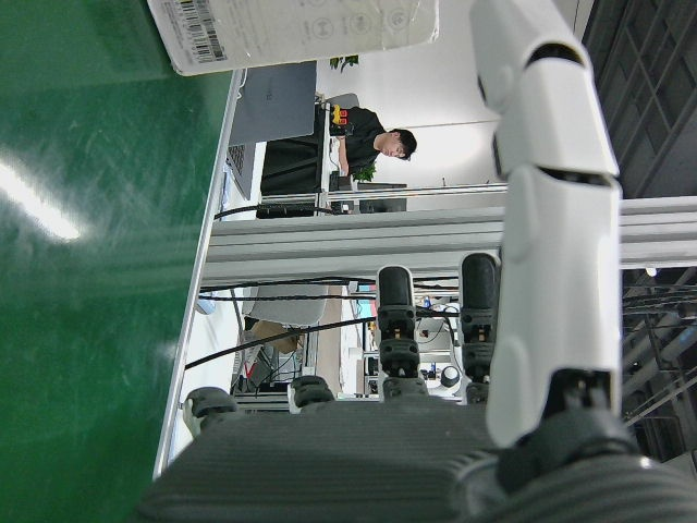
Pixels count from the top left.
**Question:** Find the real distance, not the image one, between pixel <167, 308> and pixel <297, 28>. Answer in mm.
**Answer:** About 181 mm

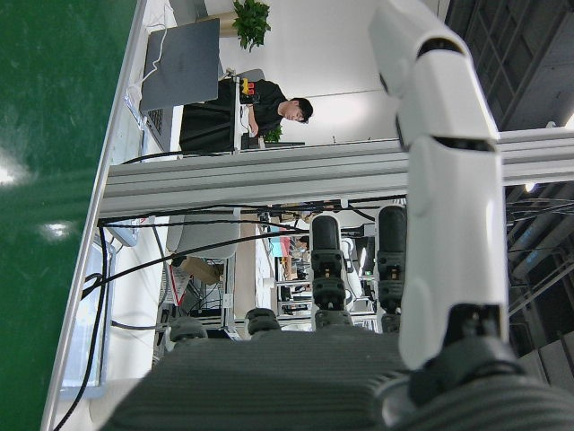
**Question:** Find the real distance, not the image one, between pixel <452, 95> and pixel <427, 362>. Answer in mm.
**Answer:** About 101 mm

